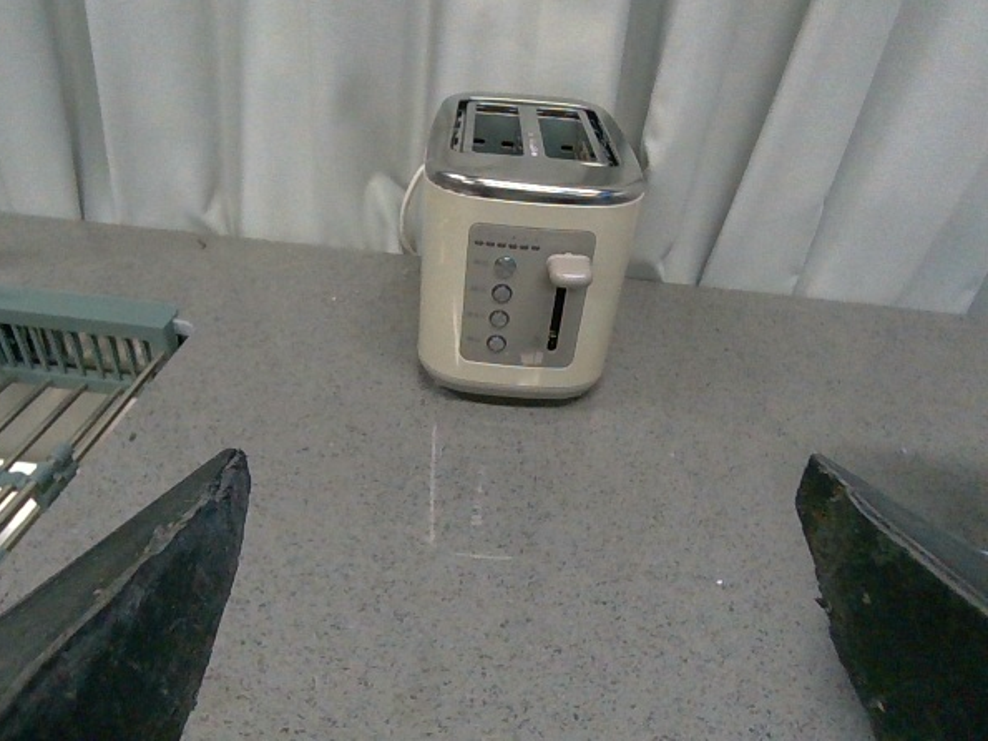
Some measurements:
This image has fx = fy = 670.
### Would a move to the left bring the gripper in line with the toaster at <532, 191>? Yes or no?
No

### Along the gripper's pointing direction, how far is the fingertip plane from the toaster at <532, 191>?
33.5 centimetres

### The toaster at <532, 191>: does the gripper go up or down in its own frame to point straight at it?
Down

